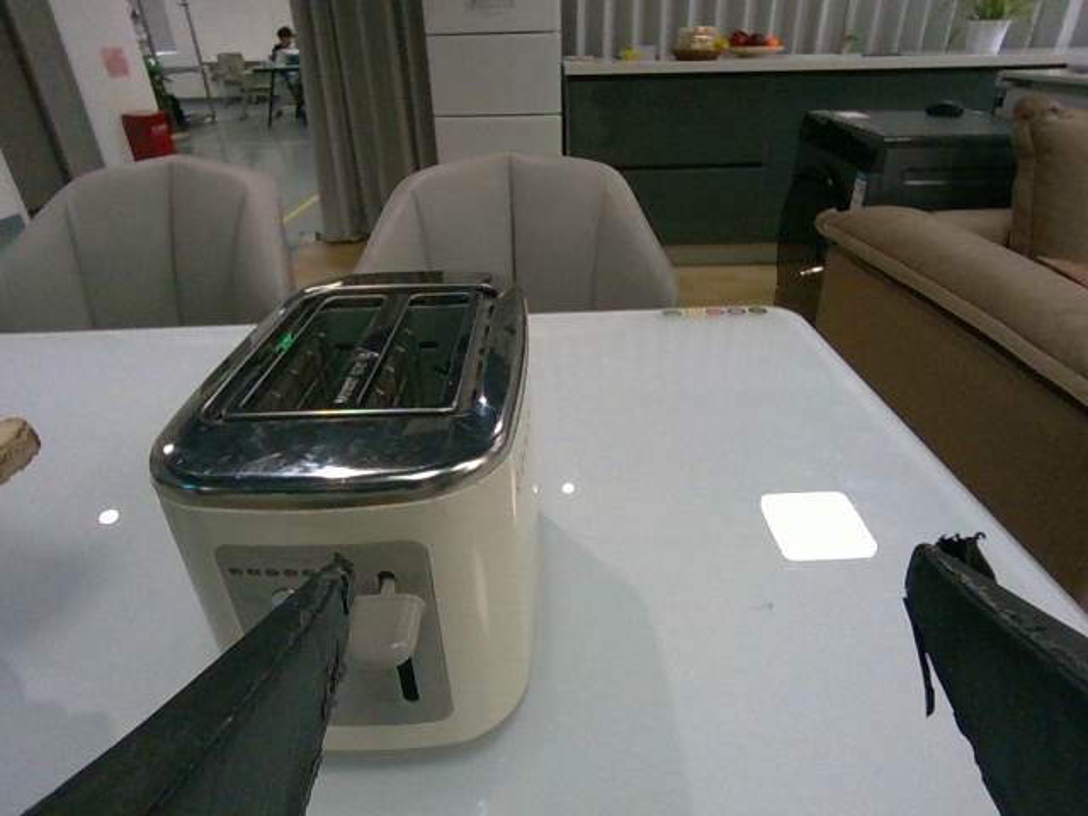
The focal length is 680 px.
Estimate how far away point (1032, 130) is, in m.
1.50
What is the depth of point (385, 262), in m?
0.95
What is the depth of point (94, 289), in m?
1.06
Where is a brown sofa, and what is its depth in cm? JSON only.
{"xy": [952, 289], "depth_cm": 121.2}
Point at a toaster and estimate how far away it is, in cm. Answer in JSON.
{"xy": [359, 493], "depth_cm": 24.6}
